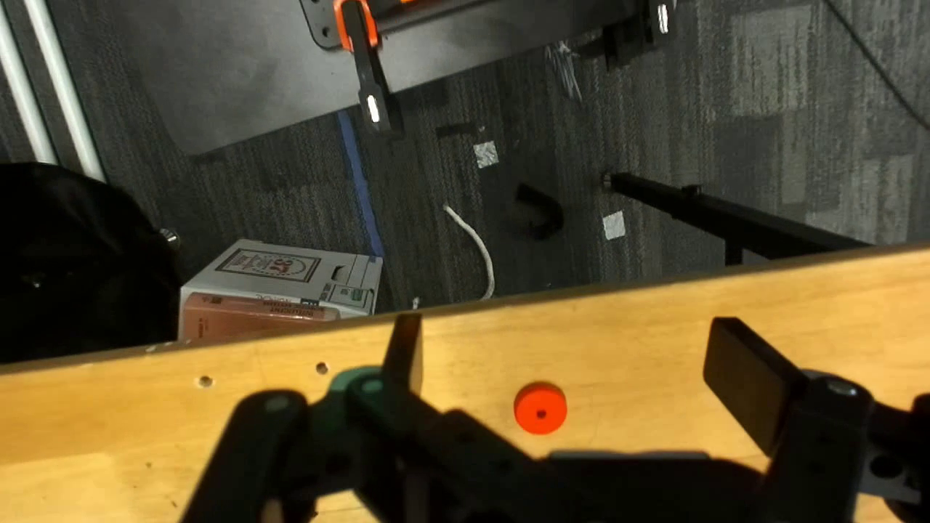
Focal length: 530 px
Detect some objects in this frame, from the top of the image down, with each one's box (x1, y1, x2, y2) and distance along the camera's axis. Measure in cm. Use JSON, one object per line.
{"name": "white metal pole", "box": [25, 0, 105, 182], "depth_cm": 115.4}
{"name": "gray metal plate", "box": [119, 0, 636, 154], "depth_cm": 44.0}
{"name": "white metal pole", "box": [0, 1, 57, 164], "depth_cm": 107.2}
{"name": "black bag", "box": [0, 163, 180, 362], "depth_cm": 98.3}
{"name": "black metal stand", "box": [602, 173, 870, 266], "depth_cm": 62.8}
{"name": "white cardboard box", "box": [180, 240, 383, 318], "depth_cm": 106.1}
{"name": "red round disc", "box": [514, 383, 567, 434], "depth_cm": 37.2}

